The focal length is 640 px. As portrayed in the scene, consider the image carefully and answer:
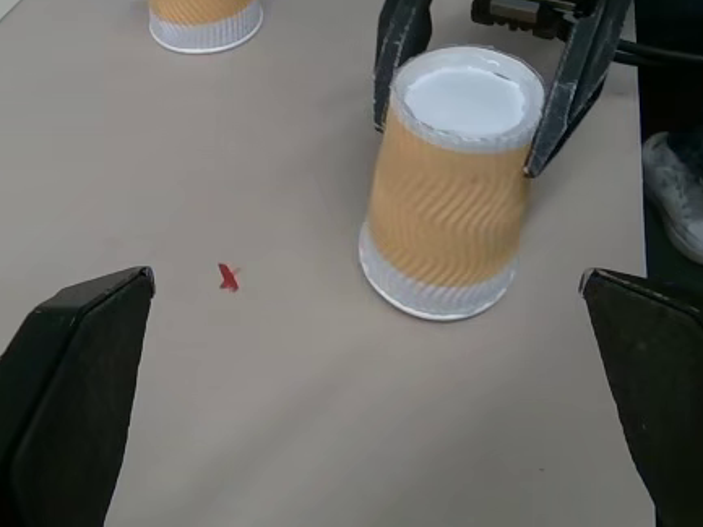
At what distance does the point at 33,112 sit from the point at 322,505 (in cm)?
26.4

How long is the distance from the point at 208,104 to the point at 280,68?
4.8cm

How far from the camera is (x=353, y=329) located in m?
0.255

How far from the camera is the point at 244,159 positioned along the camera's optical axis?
12.38 inches

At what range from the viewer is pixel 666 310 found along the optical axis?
0.273 feet

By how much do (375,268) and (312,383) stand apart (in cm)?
5.6

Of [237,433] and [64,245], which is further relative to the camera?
[64,245]

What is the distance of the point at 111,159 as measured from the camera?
0.315 m

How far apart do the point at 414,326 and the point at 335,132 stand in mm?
120

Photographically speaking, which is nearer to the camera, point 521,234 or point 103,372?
point 103,372

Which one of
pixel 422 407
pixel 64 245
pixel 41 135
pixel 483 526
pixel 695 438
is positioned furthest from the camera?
pixel 41 135

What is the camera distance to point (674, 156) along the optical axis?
127.8 centimetres

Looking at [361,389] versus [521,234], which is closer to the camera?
[361,389]

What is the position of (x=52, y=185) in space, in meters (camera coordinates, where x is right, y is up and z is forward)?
(-0.147, 0.038, 0.304)

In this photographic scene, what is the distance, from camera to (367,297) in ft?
0.870

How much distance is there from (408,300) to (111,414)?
0.186m

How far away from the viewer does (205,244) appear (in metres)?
0.281

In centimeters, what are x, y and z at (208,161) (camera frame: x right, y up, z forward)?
(-7.1, 5.1, 31.4)

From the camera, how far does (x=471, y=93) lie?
0.710 ft

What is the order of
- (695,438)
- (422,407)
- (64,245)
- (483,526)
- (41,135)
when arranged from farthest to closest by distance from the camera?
(41,135)
(64,245)
(422,407)
(483,526)
(695,438)

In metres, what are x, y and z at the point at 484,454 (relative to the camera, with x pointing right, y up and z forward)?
(0.045, -0.066, 0.223)

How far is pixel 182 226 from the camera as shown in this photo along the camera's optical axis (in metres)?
0.288

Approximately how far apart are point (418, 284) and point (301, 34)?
20.1 cm
